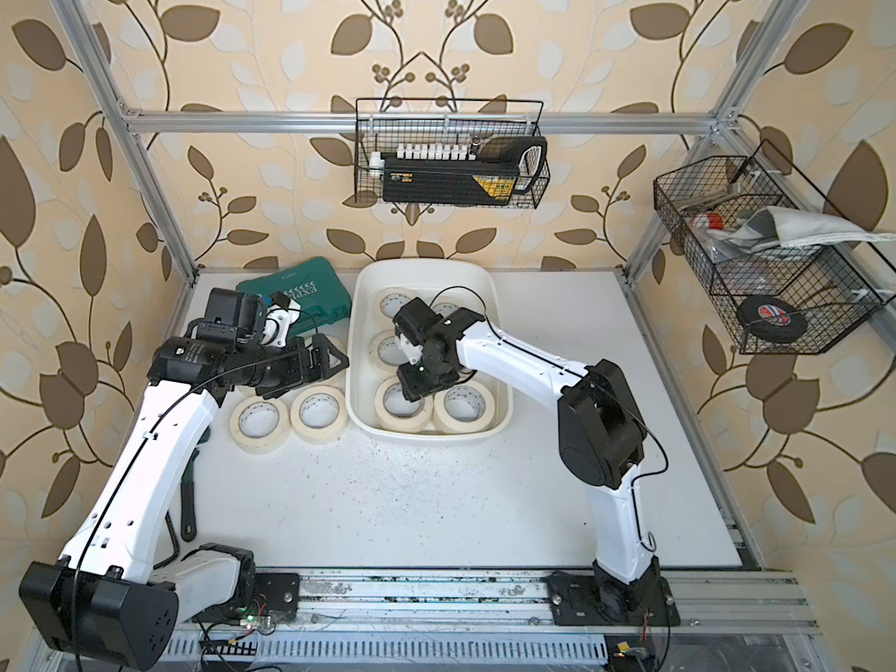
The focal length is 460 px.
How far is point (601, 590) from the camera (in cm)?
66.4
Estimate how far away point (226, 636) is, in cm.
74.1
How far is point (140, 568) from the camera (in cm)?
40.0
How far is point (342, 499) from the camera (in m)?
0.865
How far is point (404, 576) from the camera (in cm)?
78.6
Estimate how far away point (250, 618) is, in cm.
73.0
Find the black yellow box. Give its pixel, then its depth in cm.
(504, 170), 84.9 cm
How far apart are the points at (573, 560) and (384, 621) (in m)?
0.337
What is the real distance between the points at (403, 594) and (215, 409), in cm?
49.0
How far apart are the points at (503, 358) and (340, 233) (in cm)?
67.5
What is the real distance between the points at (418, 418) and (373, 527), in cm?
20.8
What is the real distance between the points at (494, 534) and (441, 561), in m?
0.112
